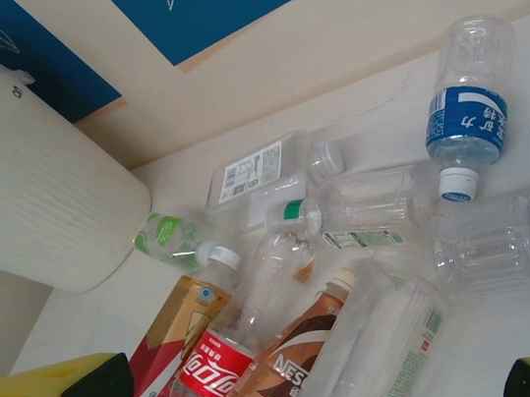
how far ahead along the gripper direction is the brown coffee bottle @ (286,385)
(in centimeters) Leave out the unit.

13

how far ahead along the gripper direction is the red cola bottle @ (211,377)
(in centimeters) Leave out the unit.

16

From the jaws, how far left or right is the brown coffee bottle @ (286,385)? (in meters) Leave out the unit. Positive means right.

-0.02

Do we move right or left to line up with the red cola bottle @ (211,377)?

left

